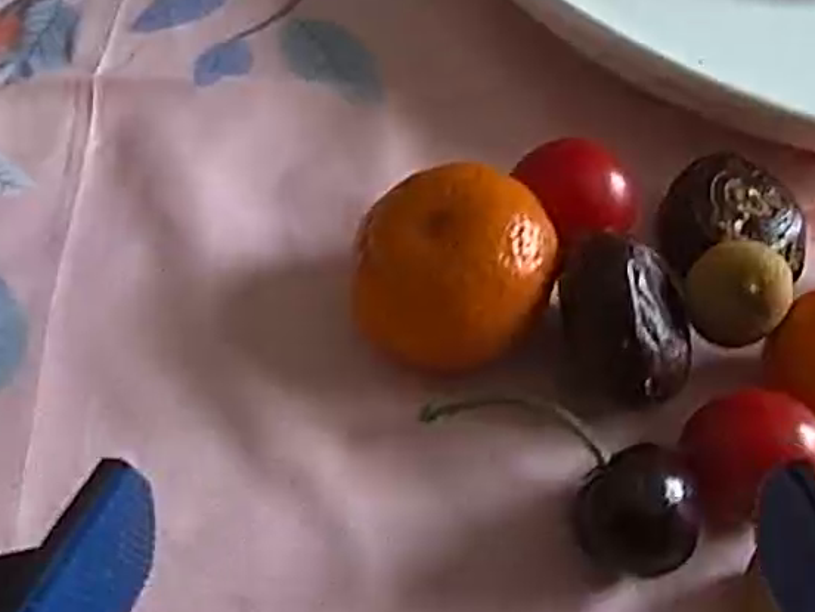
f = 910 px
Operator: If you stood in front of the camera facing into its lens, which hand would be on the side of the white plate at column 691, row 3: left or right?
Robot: left
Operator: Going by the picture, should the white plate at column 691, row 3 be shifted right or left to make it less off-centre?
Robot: left
